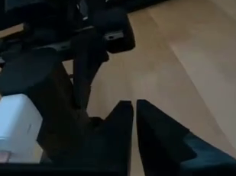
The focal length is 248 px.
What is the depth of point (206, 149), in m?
0.063
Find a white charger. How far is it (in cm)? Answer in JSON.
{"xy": [11, 127], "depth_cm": 19.0}
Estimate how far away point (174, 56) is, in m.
0.432
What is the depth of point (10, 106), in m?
0.203
